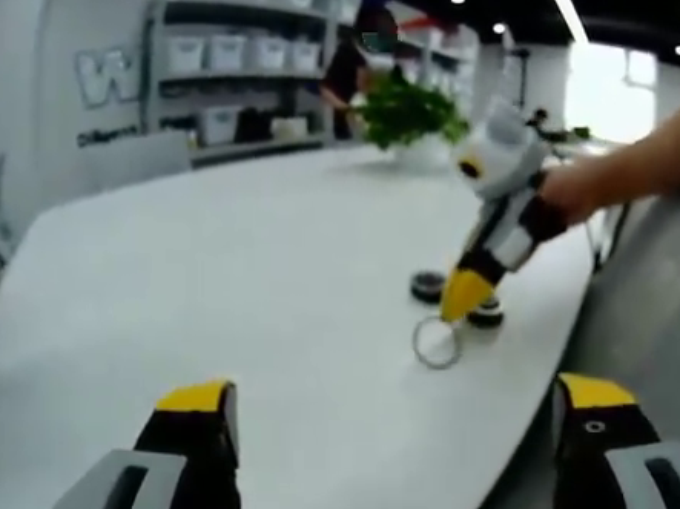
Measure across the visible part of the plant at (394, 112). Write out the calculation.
Physical size ≈ 28.8 cm
Edge pixels: (361, 115), (455, 107)
Size in the image = sqrt((455 - 361)^2 + (115 - 107)^2) = 94 px
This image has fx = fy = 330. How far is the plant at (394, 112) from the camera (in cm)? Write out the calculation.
Depth = focal length * physical size / size in the image = 330 * 28.8 / 94 = 101.1 cm
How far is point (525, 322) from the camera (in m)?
0.309
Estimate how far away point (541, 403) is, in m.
0.216
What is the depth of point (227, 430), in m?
0.078
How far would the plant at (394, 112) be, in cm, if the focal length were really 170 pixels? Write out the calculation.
Depth = focal length * physical size / size in the image = 170 * 28.8 / 94 = 52.1 cm
